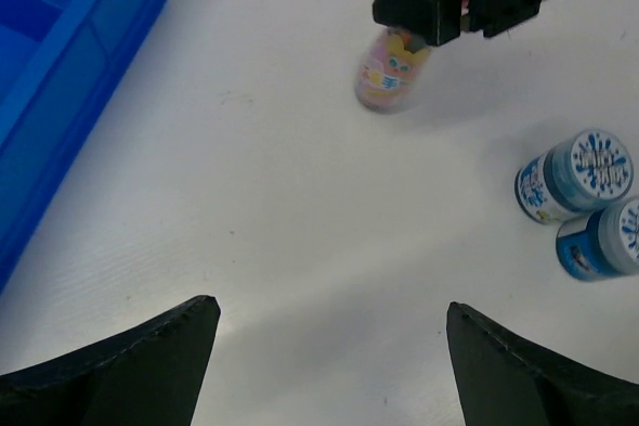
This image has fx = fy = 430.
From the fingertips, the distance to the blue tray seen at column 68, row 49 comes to 23.7 cm.
